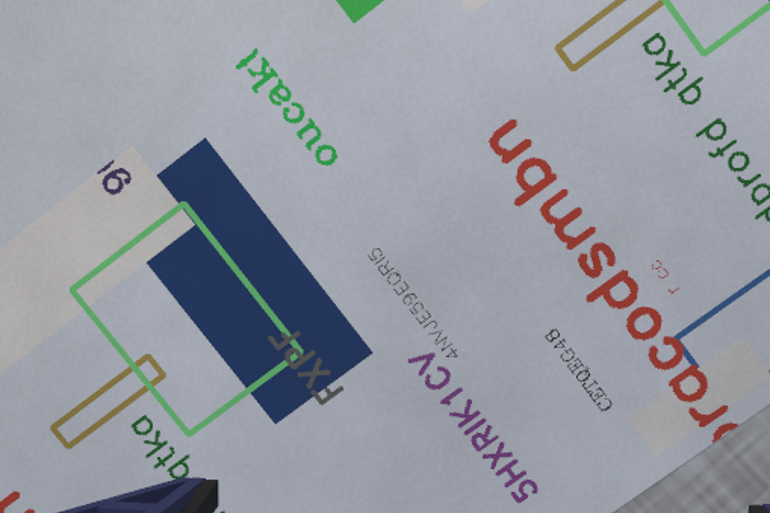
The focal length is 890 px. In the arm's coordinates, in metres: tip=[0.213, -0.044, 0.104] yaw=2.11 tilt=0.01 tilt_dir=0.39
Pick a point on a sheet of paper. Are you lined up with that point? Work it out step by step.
Sheet of paper: at (419, 188)
Where the gripper would land: (487, 389)
Gap right in the image: about -0.015 m
Gap up in the image: about 0.041 m
Image right, in the arm's axes = (cos(yaw), sin(yaw)) = (cos(2.11), sin(2.11)) = (-0.513, 0.858)
Image up, in the arm's axes = (-sin(yaw), cos(yaw)) = (-0.858, -0.513)
Move = gap right * image right + gap up * image up = -0.015 * (-0.513, 0.858) + 0.041 * (-0.858, -0.513) = (-0.027, -0.034) m
Target = tip + move = (0.213, -0.044) + (-0.027, -0.034) = (0.186, -0.078) m
Length of the move = sqrt((-0.027)^2 + (-0.034)^2) = 0.043 m
Lined up (within 0.02 m)? 0.043 >= 0.02, so no
